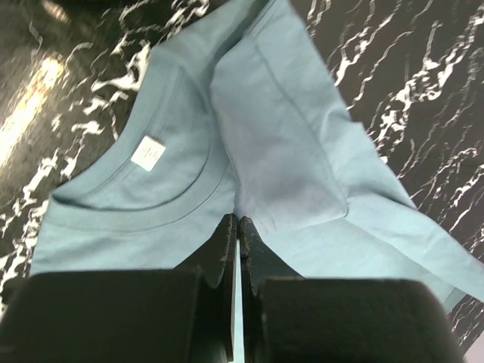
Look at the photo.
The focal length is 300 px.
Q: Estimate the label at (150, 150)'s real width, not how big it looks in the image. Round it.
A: It measures about 0.02 metres.
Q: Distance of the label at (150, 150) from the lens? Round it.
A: The camera is 0.27 metres from the label at (150, 150).
